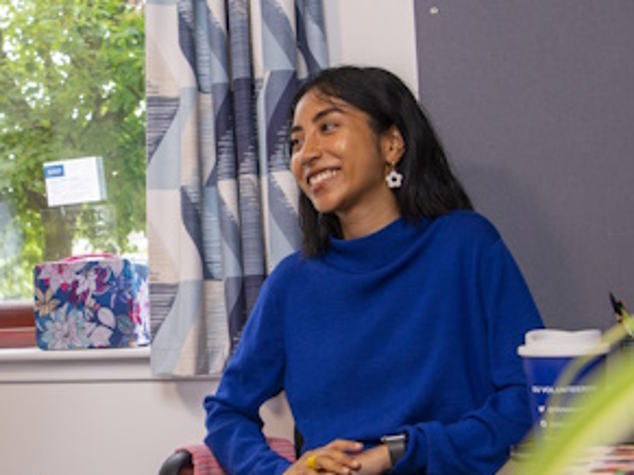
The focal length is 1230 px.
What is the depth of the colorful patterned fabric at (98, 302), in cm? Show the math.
Opposite edges: (33, 302), (147, 302)
Actual size: about 27.4 cm
Size in the image = 147 - 33 = 114 px
Distance from the camera = focal length * actual size / size in the image = 1230 * 27.4 / 114 = 295.6 cm
